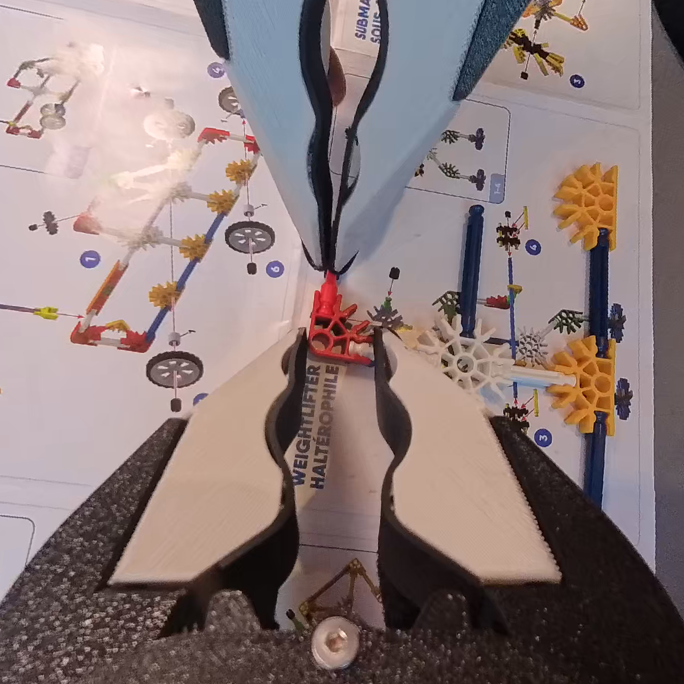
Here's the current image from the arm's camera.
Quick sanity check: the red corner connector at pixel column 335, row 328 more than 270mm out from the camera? no
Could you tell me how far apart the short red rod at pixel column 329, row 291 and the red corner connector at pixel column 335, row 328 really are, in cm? approx. 1.4cm
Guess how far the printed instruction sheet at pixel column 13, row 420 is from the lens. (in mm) approx. 138mm
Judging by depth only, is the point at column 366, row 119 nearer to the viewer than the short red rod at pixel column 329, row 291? yes
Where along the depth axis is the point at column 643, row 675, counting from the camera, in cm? approx. 4.8cm
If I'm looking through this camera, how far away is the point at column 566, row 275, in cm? approx. 17.2cm
